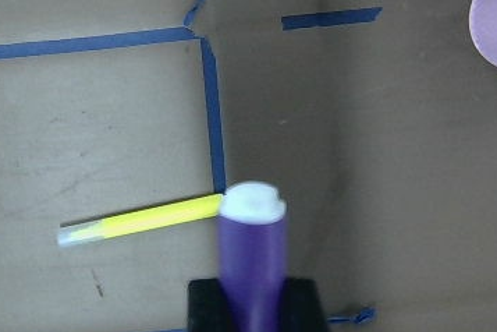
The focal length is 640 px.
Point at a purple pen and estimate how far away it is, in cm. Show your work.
Position in the image: (252, 209)
Opposite edges: (227, 297), (279, 297)
Apparent size = 279 - 227 = 52 px
True size: about 1.2 cm
Depth = focal length * true size / apparent size = 640 * 1.2 / 52 = 14.8 cm
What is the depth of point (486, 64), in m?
0.483
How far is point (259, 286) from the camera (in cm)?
14.4
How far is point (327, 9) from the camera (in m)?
0.472
